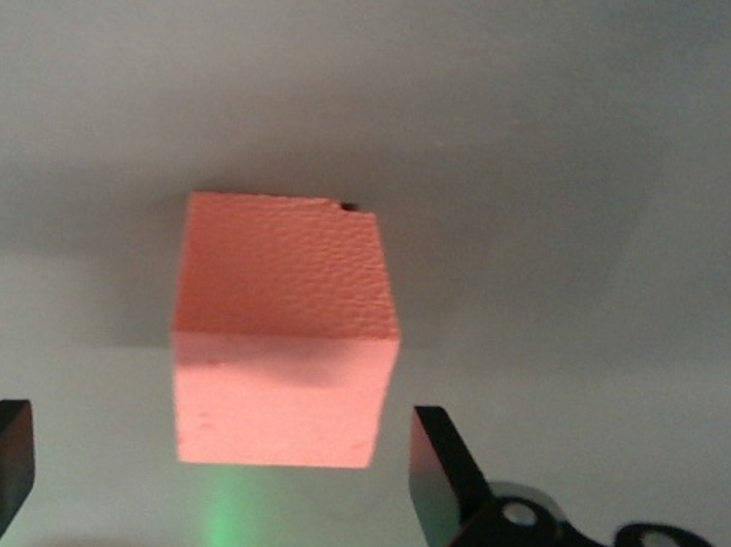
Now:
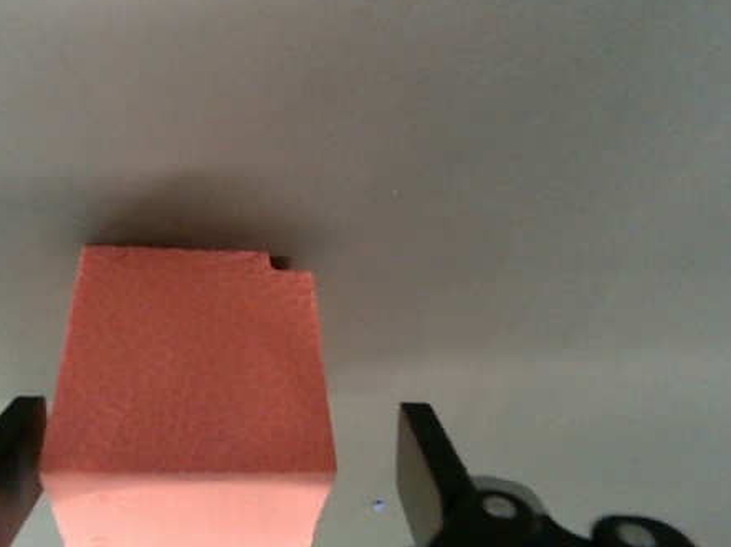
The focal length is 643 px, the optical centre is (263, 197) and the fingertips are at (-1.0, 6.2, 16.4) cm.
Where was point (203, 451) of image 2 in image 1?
[294, 323]
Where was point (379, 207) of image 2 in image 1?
[428, 160]
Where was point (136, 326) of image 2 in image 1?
[238, 244]
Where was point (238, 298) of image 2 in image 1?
[317, 228]
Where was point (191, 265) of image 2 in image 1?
[278, 205]
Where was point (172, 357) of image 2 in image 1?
[267, 264]
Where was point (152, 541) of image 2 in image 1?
[247, 419]
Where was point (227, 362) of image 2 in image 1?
[310, 269]
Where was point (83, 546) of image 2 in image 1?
[192, 423]
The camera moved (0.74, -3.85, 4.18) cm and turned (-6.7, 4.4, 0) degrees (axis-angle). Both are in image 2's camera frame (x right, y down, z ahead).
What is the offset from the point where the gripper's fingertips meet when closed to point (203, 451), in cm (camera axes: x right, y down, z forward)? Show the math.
Match in image 1: (294, 323)
Lens distortion: small
Without the rotation = (294, 323) rotated by (6.7, -4.4, 0) degrees = (244, 246)
Parallax in y = 246 - 451 = -205 px
Pixels from centre = 246 - 197 = 49 px
Depth = (focal length × move down - pixels from centre × move ahead) / parallax = (643 × (-3.85) - 49 × 4.18) / (-205) = (-2475.55 - 204.82) / (-205) = -2680.37 / (-205) = 13.1 cm
Right of the camera = (x - centre x) × depth / focal length = (203 - 263) × 13.1 / 643 = -1.2 cm
Down from the camera = (y - centre y) × depth / focal length = (451 - 197) × 13.1 / 643 = 5.2 cm
Offset = (right, down, depth) - fingertips = (-1.2, 5.2, 13.1) - (-1.0, 6.2, 16.4) = (-0.2, -1.0, -3.3) cm
Between the fingers? maybe
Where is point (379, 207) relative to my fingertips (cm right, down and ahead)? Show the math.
Match in image 1: (428, 160)
Lens distortion: small
Without the rotation = (428, 160) rotated by (6.7, -4.4, 0) degrees = (378, 85)
Parallax in y = 85 - 207 = -122 px
Pixels from centre = 85 - 197 = -112 px
Depth = (focal length × move down - pixels from centre × move ahead) / parallax = (643 × (-3.85) - (-112) × 4.18) / (-122) = (-2475.55 - (-468.16)) / (-122) = -2007.39 / (-122) = 16.5 cm
Right of the camera = (x - centre x) × depth / focal length = (379 - 263) × 16.5 / 643 = 3.0 cm
Down from the camera = (y - centre y) × depth / focal length = (207 - 197) × 16.5 / 643 = 0.3 cm
Offset = (right, down, depth) - fingertips = (3.0, 0.3, 16.5) - (-1.0, 6.2, 16.4) = (4.0, -5.9, 0.1) cm
Between the fingers? no
